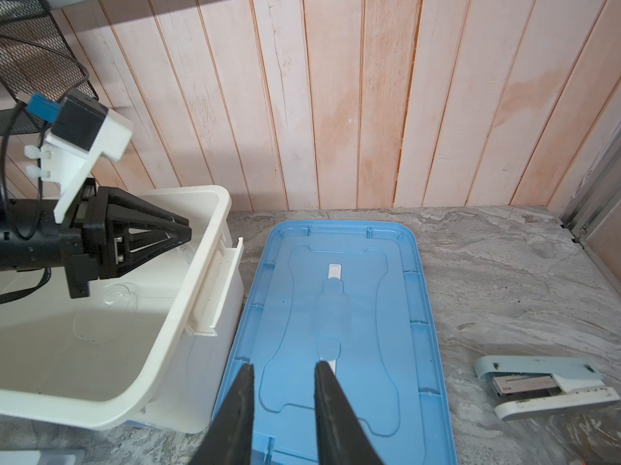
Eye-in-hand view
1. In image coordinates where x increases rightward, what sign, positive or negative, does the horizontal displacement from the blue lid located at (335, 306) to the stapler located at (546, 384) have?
positive
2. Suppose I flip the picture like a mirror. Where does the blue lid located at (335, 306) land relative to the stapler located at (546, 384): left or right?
right
